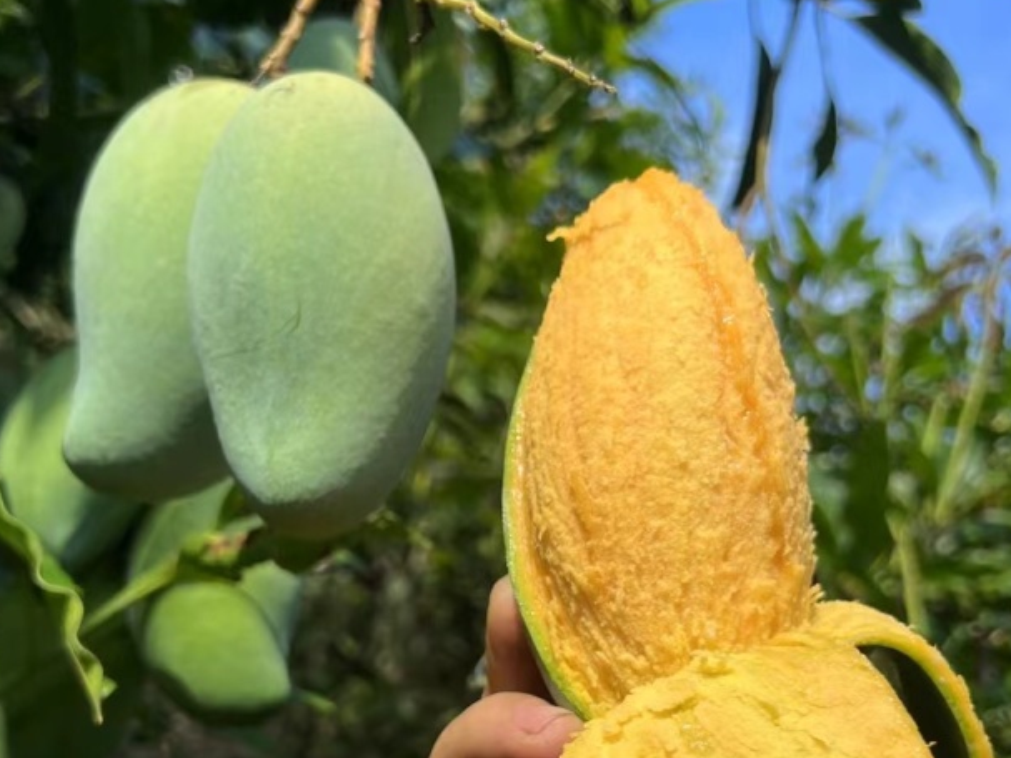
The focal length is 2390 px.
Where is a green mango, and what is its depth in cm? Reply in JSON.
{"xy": [320, 300], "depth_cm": 55.9}
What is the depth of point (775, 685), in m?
0.490
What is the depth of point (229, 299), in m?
0.563
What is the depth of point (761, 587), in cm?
50.9
